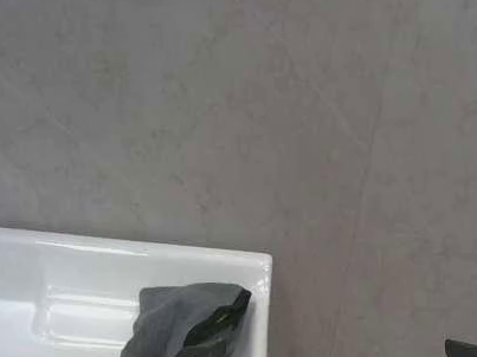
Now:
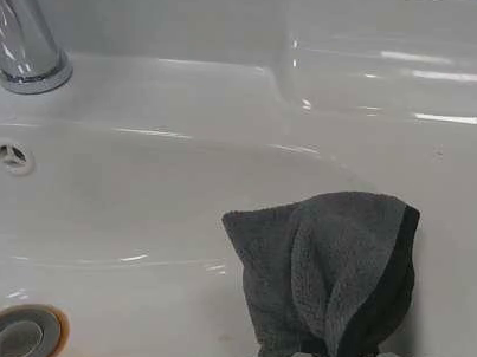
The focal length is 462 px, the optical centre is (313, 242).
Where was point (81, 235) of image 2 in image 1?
out of view
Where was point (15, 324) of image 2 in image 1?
out of view
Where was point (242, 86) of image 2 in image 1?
[0, 321]
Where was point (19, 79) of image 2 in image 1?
out of view
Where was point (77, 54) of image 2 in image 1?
out of view
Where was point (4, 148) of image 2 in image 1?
out of view
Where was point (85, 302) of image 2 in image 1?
out of view
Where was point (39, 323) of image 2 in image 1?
out of view
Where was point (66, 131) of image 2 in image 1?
out of view
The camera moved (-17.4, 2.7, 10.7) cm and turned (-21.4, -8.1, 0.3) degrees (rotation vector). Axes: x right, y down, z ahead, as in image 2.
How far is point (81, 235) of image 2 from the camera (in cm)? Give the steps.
Match in image 1: out of view, so can't triangulate
Depth by eye ≈ 35.8 cm
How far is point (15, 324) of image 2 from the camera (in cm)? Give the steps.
Match in image 1: out of view, so can't triangulate
Depth by eye ≈ 34.9 cm
